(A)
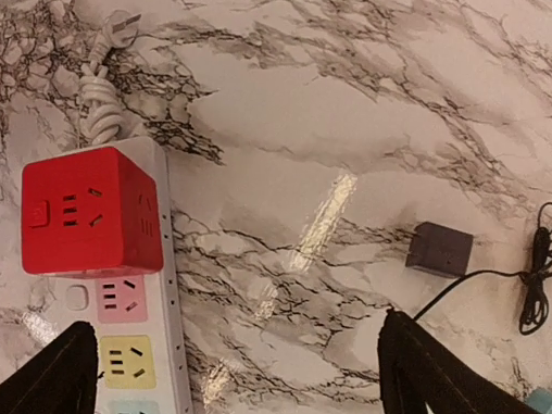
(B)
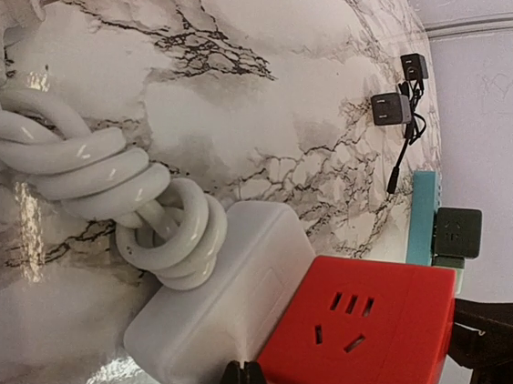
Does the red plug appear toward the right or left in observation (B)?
right
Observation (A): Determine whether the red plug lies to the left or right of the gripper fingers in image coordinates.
left
